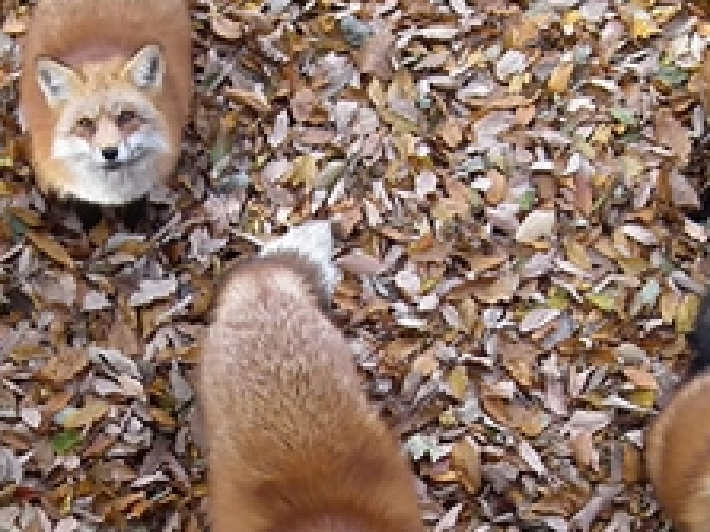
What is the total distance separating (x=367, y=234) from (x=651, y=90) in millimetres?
1448

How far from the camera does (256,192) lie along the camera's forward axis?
17.3 ft

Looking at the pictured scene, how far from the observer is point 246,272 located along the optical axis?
4.64 metres

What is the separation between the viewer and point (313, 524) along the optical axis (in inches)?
151

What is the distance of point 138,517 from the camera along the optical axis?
452 centimetres

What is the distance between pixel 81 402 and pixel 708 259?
259cm

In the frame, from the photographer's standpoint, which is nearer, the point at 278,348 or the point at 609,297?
the point at 278,348

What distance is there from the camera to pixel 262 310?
4.34 m

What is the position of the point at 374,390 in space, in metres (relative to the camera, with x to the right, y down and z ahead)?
(0.07, 0.48, 4.90)

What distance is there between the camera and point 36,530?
445 cm

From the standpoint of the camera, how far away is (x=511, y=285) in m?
5.15

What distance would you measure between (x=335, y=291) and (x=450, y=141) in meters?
0.89

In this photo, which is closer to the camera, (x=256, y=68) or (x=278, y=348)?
(x=278, y=348)

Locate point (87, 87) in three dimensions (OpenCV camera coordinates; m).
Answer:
(-1.00, -0.67, 4.66)

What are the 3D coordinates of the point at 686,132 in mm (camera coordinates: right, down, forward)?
(1406, -571, 5535)

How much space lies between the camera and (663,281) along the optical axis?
5190 millimetres

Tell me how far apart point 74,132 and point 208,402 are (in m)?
1.16

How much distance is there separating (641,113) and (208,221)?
6.37 ft

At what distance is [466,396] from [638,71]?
1.77 m

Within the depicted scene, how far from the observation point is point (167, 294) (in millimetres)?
4977
